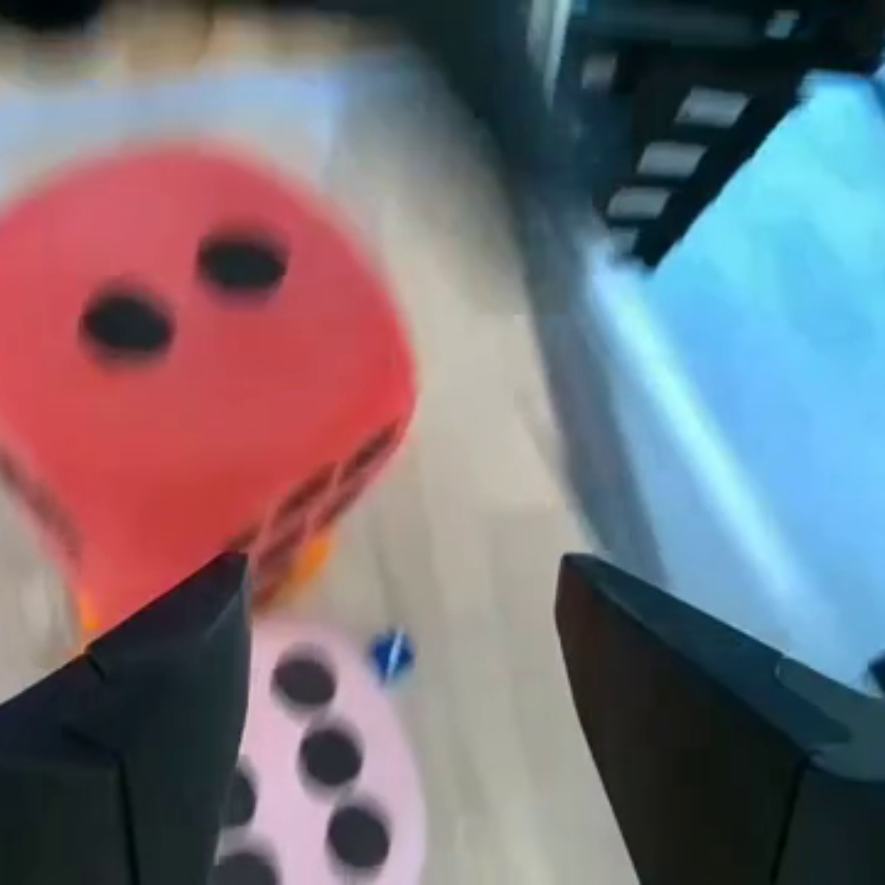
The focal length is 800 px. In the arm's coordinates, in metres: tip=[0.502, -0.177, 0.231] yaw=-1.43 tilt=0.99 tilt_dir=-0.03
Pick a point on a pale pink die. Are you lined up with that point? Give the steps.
Pale pink die: pixel (325, 814)
Going straight down, the gripper lands at: (261, 769)
Error right in the image ≈ 0.017 m
Error up in the image ≈ -0.008 m
Image right, in the arm's axes = (cos(yaw), sin(yaw)) = (cos(-1.43), sin(-1.43)) = (0.140, -0.990)
Image up, in the arm's axes = (-sin(yaw), cos(yaw)) = (0.990, 0.140)
Move = error right × image right + error up × image up = 0.017 × (0.140, -0.990) + (-0.008) × (0.990, 0.140) = (-0.006, -0.018) m
Target = tip + move = (0.502, -0.177) + (-0.006, -0.018) = (0.496, -0.195) m
Length of the move = √((-0.006)² + (-0.018)²) = 0.019 m
Lined up (within 0.02 m)? 0.019 < 0.02, so yes
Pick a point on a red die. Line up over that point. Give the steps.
Red die: pixel (165, 335)
Going straight down, the gripper lands at: (261, 769)
Error right in the image ≈ -0.037 m
Error up in the image ≈ 0.056 m
Image right, in the arm's axes = (cos(yaw), sin(yaw)) = (cos(-1.43), sin(-1.43)) = (0.140, -0.990)
Image up, in the arm's axes = (-sin(yaw), cos(yaw)) = (0.990, 0.140)
Move = error right × image right + error up × image up = -0.037 × (0.140, -0.990) + 0.056 × (0.990, 0.140) = (0.050, 0.044) m
Target = tip + move = (0.502, -0.177) + (0.050, 0.044) = (0.552, -0.133) m
Length of the move = √(0.050² + 0.044²) = 0.067 m
Lined up already (within 0.02 m)? 0.067 ≥ 0.02, so no
